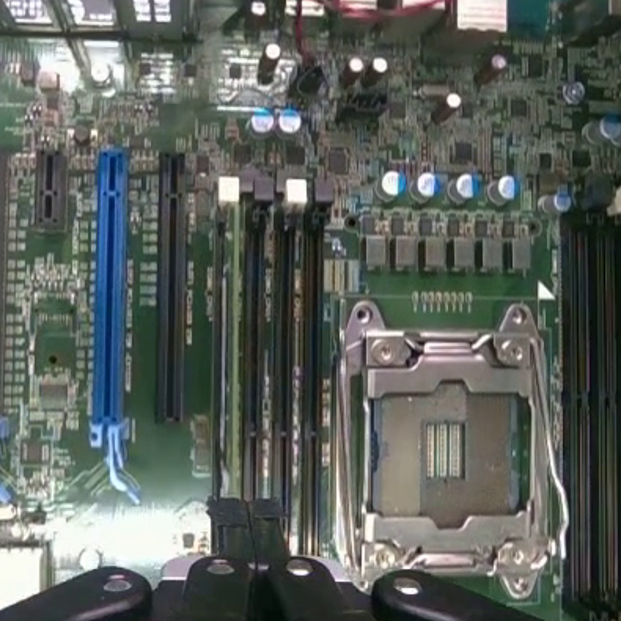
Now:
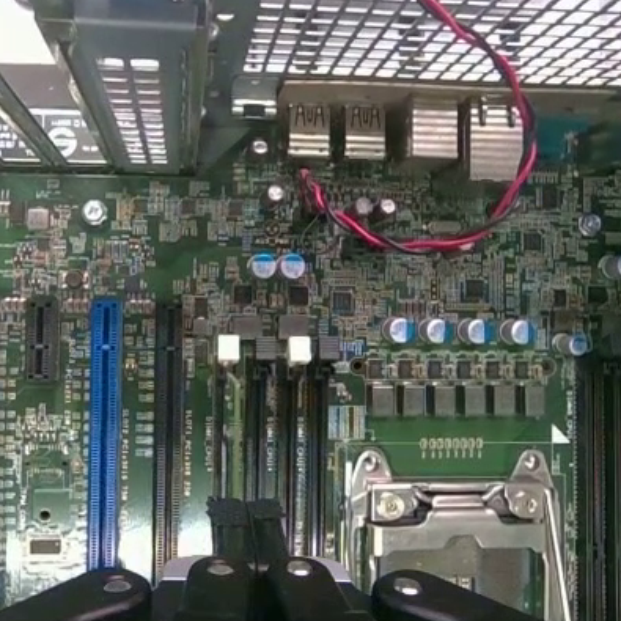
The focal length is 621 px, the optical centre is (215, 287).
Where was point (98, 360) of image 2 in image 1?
[104, 207]
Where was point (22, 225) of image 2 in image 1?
[33, 85]
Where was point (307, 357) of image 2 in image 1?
[304, 200]
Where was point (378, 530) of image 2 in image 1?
[371, 372]
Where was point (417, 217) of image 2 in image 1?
[408, 84]
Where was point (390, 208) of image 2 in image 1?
[382, 67]
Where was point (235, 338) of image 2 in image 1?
[234, 181]
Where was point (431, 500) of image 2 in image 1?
[422, 347]
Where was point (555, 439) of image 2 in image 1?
[541, 295]
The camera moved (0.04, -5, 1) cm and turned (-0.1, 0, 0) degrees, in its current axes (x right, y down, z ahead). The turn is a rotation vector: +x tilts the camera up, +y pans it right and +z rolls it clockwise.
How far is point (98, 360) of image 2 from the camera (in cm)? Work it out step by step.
Same point in image 1: (104, 207)
Lens distortion: small
Corrected for the turn = (104, 207) rotated by (0.1, 0, 0) degrees = (104, 206)
Parallax in y = 206 - 360 = -154 px
Pixels from centre = 206 - 287 = -81 px
Depth = (focal length * move down - pixels from centre * move ahead) / parallax = (621 * (-5) - (-81) * 1) / (-154) = (-3105 - (-81)) / (-154) = -3024 / (-154) = 19.6 cm
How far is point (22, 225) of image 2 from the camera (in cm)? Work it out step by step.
Same point in image 1: (33, 85)
Lens distortion: small
Corrected for the turn = (33, 85) rotated by (0.1, 0, 0) degrees = (33, 84)
Parallax in y = 84 - 225 = -141 px
Pixels from centre = 84 - 287 = -203 px
Depth = (focal length * move down - pixels from centre * move ahead) / parallax = (621 * (-5) - (-203) * 1) / (-141) = (-3105 - (-203)) / (-141) = -2902 / (-141) = 20.6 cm
